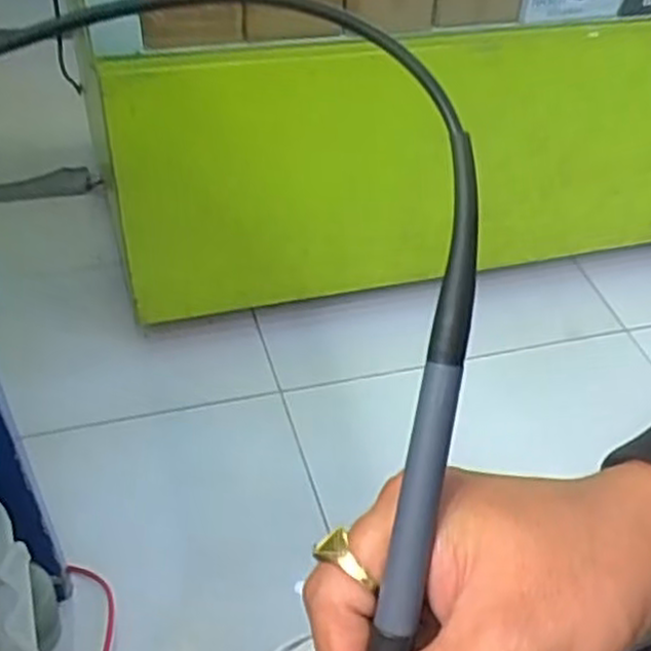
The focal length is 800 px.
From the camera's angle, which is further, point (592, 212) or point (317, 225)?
point (592, 212)

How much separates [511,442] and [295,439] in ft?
1.340

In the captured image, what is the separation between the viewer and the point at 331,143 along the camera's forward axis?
112.6 centimetres

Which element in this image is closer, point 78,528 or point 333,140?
point 78,528

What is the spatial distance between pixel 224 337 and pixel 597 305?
25.63 inches

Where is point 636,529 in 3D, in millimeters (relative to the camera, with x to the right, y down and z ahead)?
(96, 63, 237)

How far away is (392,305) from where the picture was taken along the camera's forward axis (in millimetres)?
1325

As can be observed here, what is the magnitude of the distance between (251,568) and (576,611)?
837mm

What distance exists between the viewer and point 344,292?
4.302ft

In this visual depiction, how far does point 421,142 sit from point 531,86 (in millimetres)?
172

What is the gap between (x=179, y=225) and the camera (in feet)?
3.799

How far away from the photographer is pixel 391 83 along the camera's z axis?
41.86 inches

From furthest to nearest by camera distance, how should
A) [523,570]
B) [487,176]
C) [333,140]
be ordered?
[487,176], [333,140], [523,570]

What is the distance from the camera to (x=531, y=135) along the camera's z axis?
1208 millimetres

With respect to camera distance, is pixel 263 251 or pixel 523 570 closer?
pixel 523 570

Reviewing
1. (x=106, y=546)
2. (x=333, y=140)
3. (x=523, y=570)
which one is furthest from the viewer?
(x=333, y=140)

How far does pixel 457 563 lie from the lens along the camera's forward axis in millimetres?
229

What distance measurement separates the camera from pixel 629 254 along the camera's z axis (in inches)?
57.70

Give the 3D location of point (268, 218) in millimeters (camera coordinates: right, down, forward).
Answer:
(-82, -154, 1192)

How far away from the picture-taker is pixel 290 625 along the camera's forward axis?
94.2 cm

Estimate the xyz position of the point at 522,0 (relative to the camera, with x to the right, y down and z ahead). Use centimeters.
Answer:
(26.4, -43.1, 110.4)

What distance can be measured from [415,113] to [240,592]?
2.219 feet

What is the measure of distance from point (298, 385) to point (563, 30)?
622 millimetres
